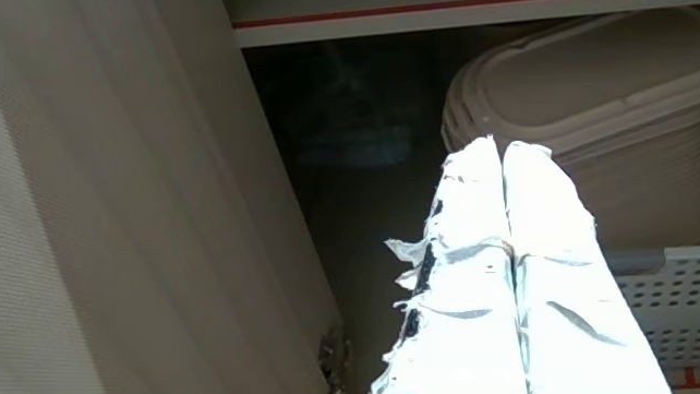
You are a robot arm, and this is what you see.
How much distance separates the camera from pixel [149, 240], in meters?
Around 0.388 m.
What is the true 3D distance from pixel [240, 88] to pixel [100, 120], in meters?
Around 0.177 m.
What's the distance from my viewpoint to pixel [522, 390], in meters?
Around 0.077 m.
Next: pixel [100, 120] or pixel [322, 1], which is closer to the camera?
Pixel [100, 120].
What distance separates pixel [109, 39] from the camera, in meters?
Around 0.361 m.
